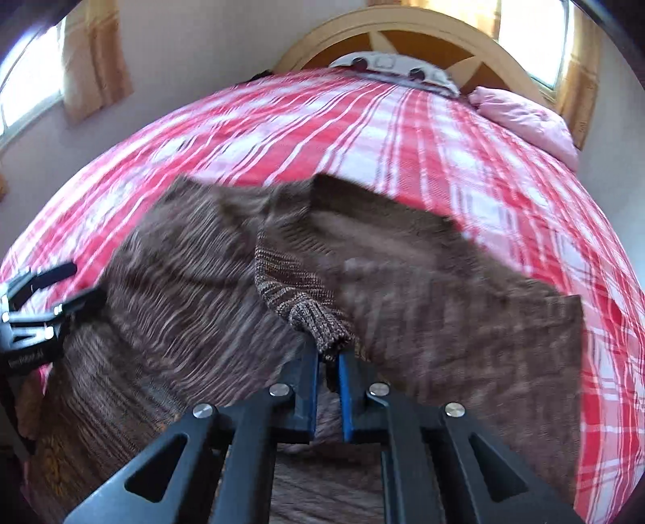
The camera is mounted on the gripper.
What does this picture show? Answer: A black robot gripper is pinching a brown knitted garment laid on a bed with a red and white plaid cover, with a curved wooden headboard and windows behind it.
How much larger is the depth of the brown sweater at [193, 290] than that of the point at [200, 381]? Tell me briefly. Answer: About 2.6 cm further away.
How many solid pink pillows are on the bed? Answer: One
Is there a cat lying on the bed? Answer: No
Say the depth of the point at [399, 300]. Answer in a sentence. Answer: It's 15.5 cm away.
Estimate depth: the point at [473, 414]. Tell me briefly. Answer: About 10.8 cm from the camera.
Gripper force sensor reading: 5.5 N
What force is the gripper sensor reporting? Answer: 5.5 N
I'm wondering how far the brown sweater at [193, 290] is from the point at [324, 98]. Tell me briefly. Answer: Straight line: 64.8 cm.
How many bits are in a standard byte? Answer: Eight bits
